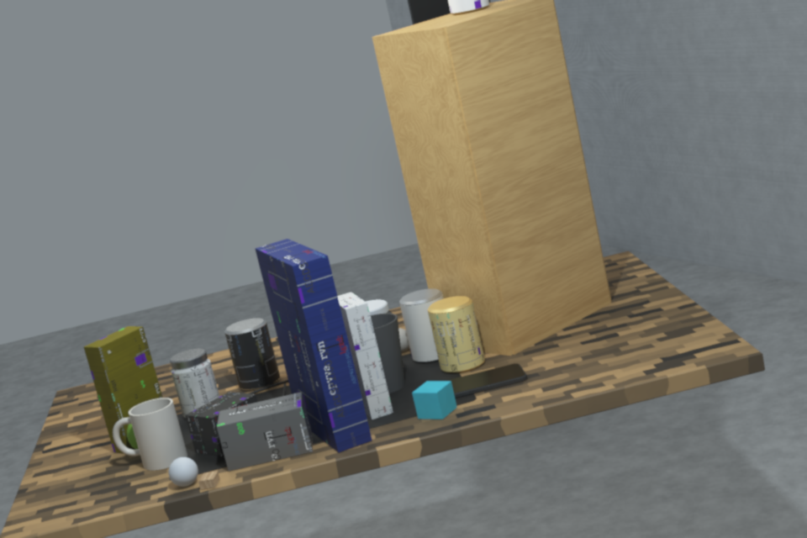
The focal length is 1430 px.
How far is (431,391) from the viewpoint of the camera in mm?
2118

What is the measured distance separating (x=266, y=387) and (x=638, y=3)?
3.318 meters

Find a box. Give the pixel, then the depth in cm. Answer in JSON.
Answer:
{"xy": [122, 376], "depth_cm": 226.9}

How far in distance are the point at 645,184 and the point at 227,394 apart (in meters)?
3.655

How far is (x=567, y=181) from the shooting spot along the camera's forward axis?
2.408 meters

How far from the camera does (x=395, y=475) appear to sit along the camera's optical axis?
4.111 m

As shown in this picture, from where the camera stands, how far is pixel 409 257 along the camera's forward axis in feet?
21.704

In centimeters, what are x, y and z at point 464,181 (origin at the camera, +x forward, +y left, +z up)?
(228.2, -9.8, 14.1)

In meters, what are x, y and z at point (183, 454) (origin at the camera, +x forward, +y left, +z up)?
(2.197, 0.339, -0.286)

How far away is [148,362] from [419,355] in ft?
1.471

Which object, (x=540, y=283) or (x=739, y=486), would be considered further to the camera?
(x=739, y=486)

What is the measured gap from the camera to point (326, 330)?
80.48 inches

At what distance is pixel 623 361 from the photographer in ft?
7.200

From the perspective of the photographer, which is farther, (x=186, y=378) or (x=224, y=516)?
(x=224, y=516)

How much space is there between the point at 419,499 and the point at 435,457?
28.5 centimetres

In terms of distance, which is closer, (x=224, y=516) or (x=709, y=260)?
(x=224, y=516)

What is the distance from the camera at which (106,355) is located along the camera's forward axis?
224.6cm

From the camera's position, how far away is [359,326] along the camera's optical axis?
2.152 m
